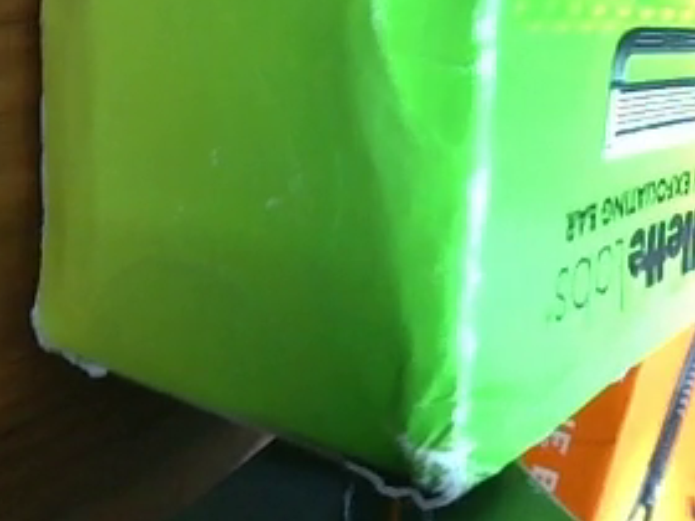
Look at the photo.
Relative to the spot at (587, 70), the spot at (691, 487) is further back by 0.162 m.
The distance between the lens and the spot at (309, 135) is 0.081 m.
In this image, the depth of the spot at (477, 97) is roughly 0.074 m.
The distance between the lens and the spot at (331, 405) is 0.086 m.
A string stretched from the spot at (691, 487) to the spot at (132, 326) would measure 0.194 m.
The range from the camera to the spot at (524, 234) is 0.084 m.
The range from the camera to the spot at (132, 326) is 0.099 m.
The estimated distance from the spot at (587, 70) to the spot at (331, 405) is 0.038 m.
